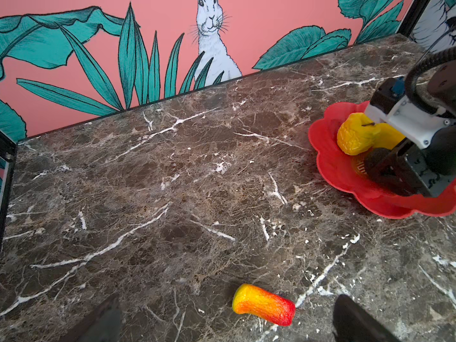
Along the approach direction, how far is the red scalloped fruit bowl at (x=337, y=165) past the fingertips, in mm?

Roughly 305 millimeters ahead of the tips.

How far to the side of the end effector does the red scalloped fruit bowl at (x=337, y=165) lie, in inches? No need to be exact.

8 inches right to line up with the red scalloped fruit bowl at (x=337, y=165).

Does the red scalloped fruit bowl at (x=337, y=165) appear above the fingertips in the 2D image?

Yes.

